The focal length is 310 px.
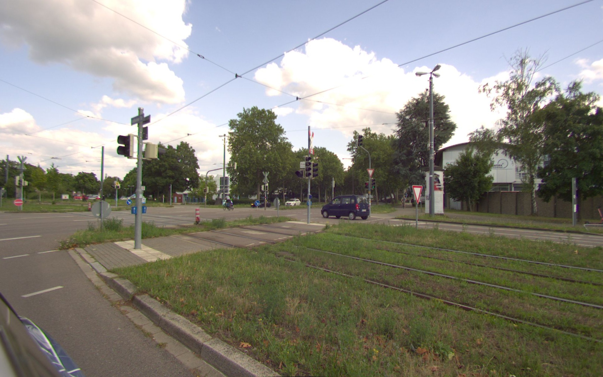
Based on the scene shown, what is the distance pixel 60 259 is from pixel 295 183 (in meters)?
67.8

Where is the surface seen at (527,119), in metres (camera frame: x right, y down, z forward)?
(19.24, -5.54, 26.16)

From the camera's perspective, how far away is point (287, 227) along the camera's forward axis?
1517 centimetres

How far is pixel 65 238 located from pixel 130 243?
101 inches

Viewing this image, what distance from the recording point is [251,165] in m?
54.2

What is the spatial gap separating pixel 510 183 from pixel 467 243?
144ft

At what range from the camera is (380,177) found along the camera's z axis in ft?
164

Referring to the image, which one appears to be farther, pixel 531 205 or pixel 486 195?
pixel 486 195

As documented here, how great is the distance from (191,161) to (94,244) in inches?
2383

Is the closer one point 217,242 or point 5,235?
point 217,242

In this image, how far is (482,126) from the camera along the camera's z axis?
28.9 meters

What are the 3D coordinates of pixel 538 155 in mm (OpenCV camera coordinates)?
(18940, -2454, 24527)

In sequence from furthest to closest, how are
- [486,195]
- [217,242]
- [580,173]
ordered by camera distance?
1. [486,195]
2. [580,173]
3. [217,242]

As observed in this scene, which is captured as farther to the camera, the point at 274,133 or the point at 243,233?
the point at 274,133

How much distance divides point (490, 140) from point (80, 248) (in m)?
30.7

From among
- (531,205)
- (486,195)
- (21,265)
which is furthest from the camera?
(486,195)

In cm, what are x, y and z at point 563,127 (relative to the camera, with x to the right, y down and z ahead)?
(1843, -403, 2166)

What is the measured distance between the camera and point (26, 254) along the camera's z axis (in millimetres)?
7683

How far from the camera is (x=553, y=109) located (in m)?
21.5

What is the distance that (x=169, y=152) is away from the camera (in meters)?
62.4

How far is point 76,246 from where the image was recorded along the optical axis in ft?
27.9

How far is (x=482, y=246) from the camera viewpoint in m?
9.10

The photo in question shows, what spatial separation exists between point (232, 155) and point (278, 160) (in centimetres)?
904
